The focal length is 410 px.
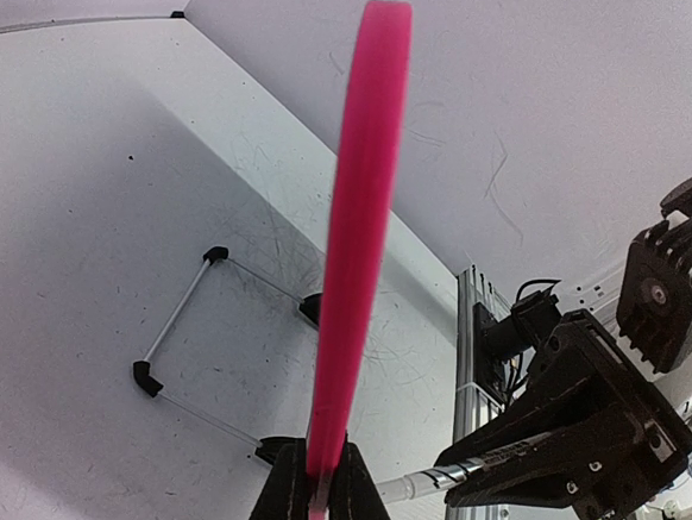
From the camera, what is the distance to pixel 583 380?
0.153m

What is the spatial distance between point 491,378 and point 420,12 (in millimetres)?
581

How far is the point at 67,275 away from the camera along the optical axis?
0.236m

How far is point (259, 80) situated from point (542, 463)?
0.692 meters

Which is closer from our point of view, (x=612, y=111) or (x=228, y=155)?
(x=228, y=155)

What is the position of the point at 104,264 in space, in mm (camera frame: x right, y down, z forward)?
(-180, 4, 264)

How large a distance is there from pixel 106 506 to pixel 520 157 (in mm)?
714

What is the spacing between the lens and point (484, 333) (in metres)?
0.617

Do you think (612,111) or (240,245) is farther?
(612,111)

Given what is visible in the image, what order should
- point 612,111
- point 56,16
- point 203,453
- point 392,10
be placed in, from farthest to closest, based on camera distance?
point 612,111 > point 56,16 > point 203,453 > point 392,10

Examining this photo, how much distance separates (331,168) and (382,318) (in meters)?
0.269

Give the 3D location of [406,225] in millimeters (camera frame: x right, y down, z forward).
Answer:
(106, -61, 709)

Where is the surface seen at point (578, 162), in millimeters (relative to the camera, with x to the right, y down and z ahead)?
(410, -167, 618)

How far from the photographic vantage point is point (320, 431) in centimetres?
6.9

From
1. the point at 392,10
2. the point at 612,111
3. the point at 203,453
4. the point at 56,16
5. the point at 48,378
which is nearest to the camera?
the point at 392,10

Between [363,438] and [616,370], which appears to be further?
[363,438]

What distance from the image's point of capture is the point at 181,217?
35.0cm

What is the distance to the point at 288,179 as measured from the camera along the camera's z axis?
0.523m

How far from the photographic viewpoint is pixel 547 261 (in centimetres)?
71.6

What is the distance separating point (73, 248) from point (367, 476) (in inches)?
10.74

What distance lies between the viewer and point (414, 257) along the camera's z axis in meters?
0.657

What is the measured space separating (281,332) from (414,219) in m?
0.440

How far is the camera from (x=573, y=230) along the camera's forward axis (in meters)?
0.676
